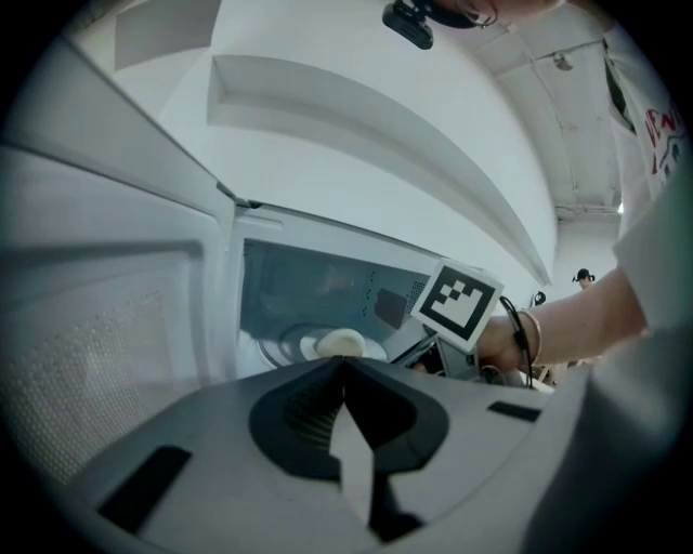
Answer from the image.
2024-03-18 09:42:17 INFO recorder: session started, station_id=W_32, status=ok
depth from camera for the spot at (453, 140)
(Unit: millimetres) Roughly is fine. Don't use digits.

four hundred sixteen millimetres

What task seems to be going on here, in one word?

Microwaving

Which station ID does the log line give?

The log line gives the station ID as W_32.

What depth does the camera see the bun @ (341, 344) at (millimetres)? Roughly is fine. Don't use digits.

two hundred forty-four millimetres

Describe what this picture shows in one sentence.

A fisheye view from a hand-held gripper shows an open white microwave with a pale, rounded item inside, while a person's arm reaches in from the right near a black-and-white square marker.

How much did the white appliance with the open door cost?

Can't tell from the photo.

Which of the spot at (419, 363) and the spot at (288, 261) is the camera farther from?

the spot at (288, 261)

